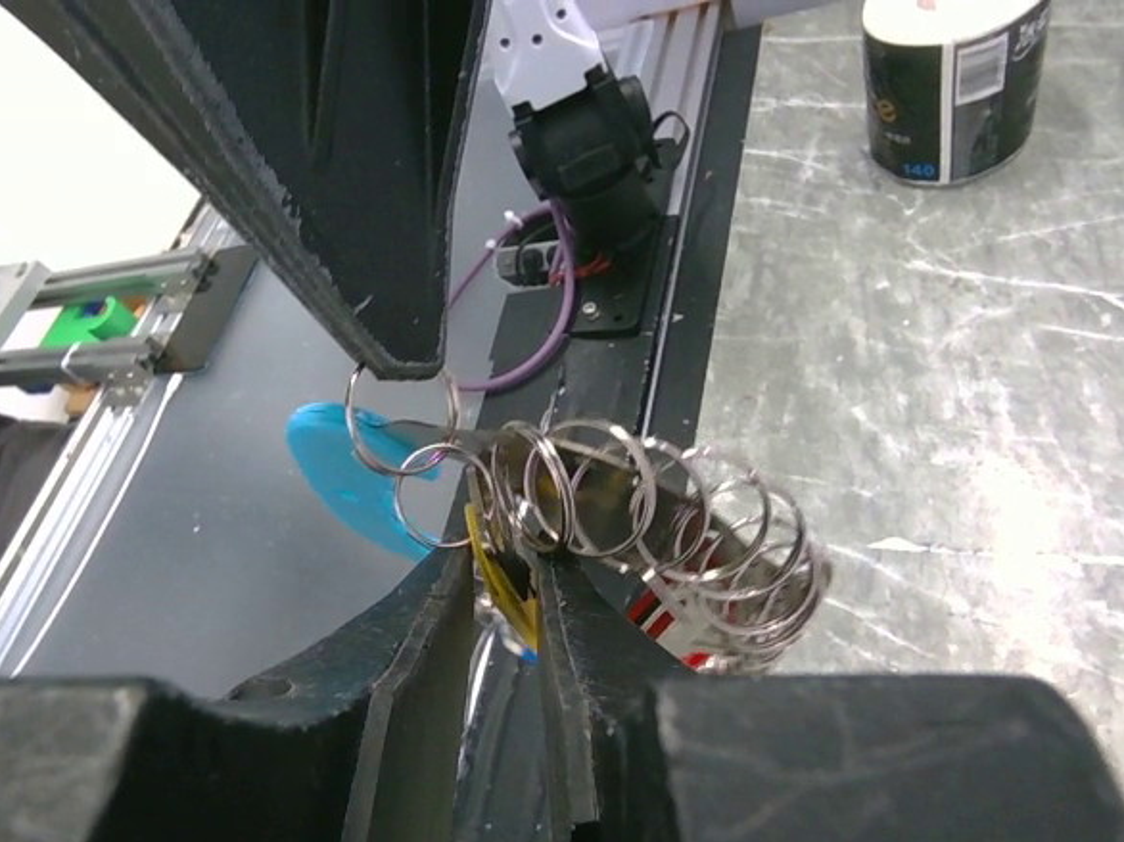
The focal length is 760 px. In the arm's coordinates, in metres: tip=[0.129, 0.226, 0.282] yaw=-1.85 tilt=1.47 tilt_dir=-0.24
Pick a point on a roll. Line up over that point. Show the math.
Roll: pixel (950, 66)
Spot straight below the gripper: (501, 550)
Offset right in the picture ≈ 0.194 m
Offset up in the picture ≈ 0.362 m
Picture right, in the arm's axes = (cos(yaw), sin(yaw)) = (cos(-1.85), sin(-1.85)) = (-0.276, -0.961)
Picture up, in the arm's axes = (-sin(yaw), cos(yaw)) = (0.961, -0.276)
Move = offset right × picture right + offset up × picture up = 0.194 × (-0.276, -0.961) + 0.362 × (0.961, -0.276) = (0.294, -0.286) m
Goal = tip + move = (0.129, 0.226) + (0.294, -0.286) = (0.423, -0.060) m
Length of the move = √(0.294² + (-0.286)²) = 0.410 m
Lined up before moving (within 0.02 m)? 0.410 ≥ 0.02, so no
